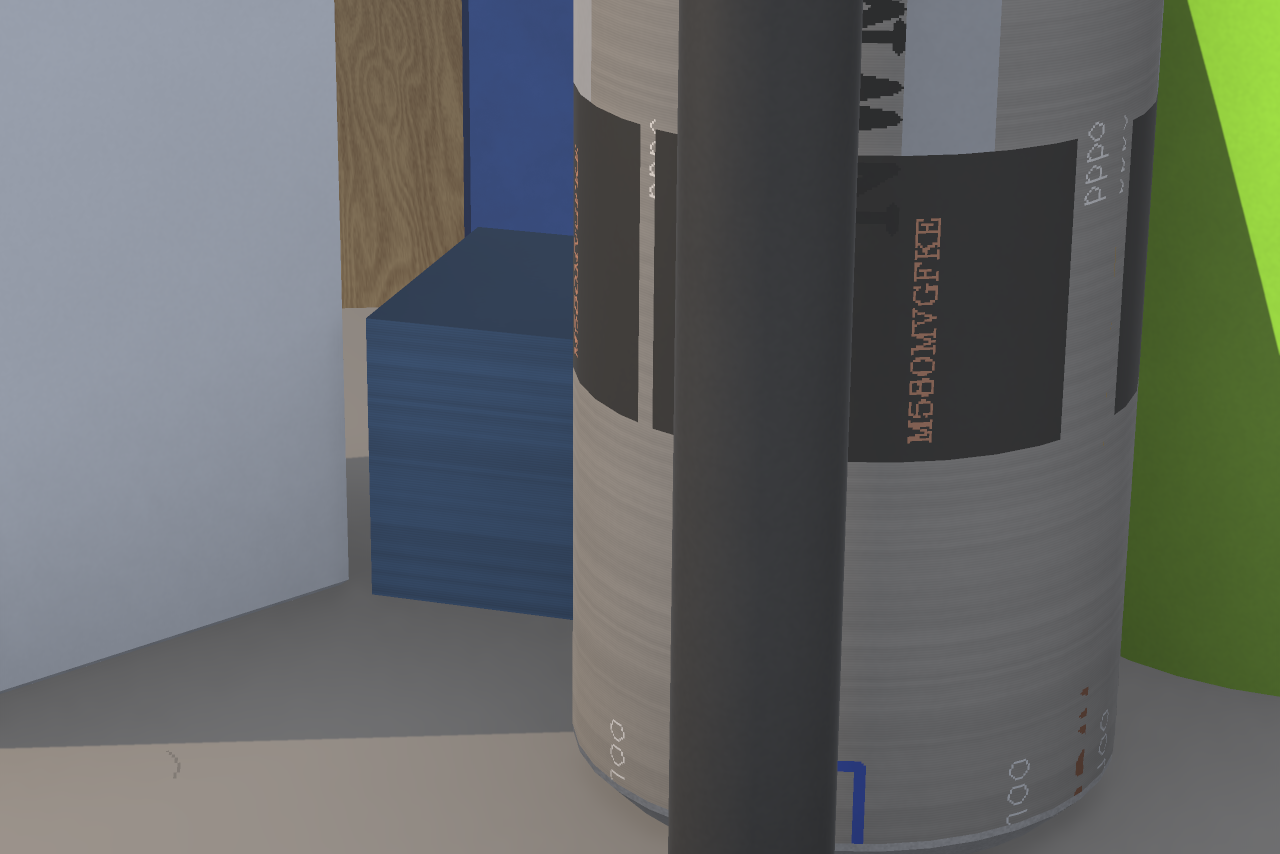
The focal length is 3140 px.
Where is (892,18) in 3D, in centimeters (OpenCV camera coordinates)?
(2.6, -4.2, 32.1)

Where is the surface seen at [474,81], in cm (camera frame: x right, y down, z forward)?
(-15.8, -33.1, 300.5)

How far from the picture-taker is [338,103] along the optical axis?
3846 millimetres

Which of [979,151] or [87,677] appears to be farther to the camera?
[87,677]

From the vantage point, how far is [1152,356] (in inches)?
15.69

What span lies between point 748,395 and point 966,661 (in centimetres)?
5.8

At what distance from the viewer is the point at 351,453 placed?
48.4 centimetres

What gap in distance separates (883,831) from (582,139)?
85mm

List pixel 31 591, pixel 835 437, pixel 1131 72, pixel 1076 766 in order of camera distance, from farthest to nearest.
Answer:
pixel 31 591, pixel 1076 766, pixel 1131 72, pixel 835 437

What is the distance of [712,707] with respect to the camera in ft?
1.042

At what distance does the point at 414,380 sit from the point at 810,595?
118 millimetres

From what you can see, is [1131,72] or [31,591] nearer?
[1131,72]

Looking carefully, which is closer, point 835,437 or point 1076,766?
point 835,437

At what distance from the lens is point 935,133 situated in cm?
32.6

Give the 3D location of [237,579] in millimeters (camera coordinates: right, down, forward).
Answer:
(-54, 20, 421)

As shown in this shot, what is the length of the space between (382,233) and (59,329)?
9.669 ft

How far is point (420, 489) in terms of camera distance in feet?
1.392

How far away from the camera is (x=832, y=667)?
1.048ft

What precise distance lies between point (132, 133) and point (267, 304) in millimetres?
33

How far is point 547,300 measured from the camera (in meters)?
0.426

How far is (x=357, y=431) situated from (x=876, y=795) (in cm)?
16.3

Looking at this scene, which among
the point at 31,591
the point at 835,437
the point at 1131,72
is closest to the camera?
the point at 835,437

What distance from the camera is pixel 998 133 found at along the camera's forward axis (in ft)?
1.074
